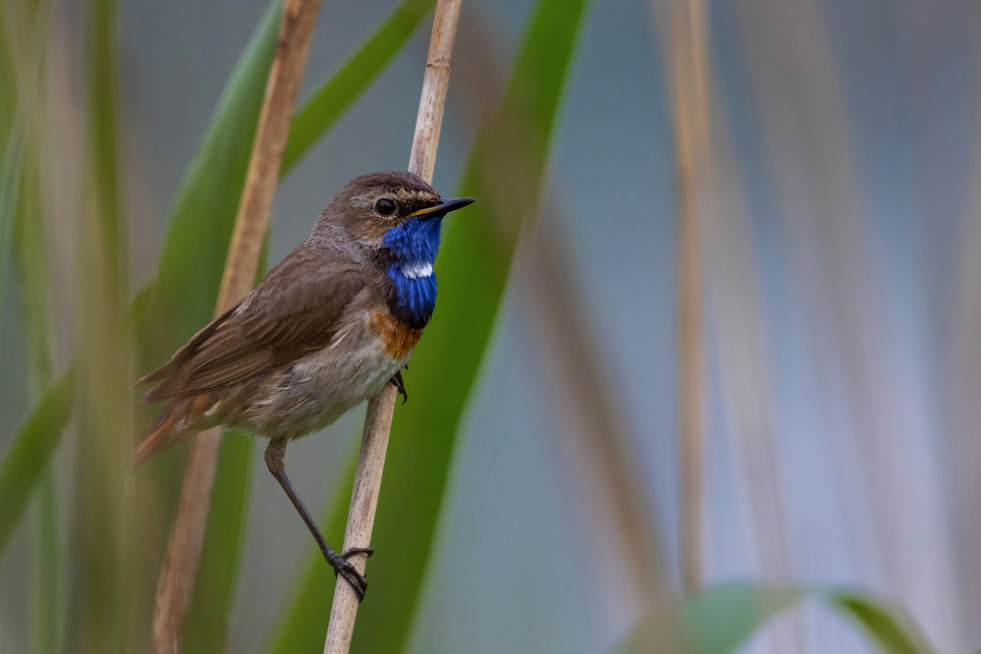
Give the depth of the bluethroat bird at (312,331) relative to the camera. I need it in m. Just the number.
=> 0.334
Give the depth of the point at (820,82) relative to the camera. I need it in m. Just the number.
=> 0.298
Give the depth of the point at (355,489) relative to the camera. I need it in m. Just the number.
=> 0.283
Give the depth of the point at (671,34) relative to the camera. I need it in m. Just the number.
=> 0.287
Give the depth of the point at (224,378) relative to the camera. I need it in m. Just the number.
=> 0.326
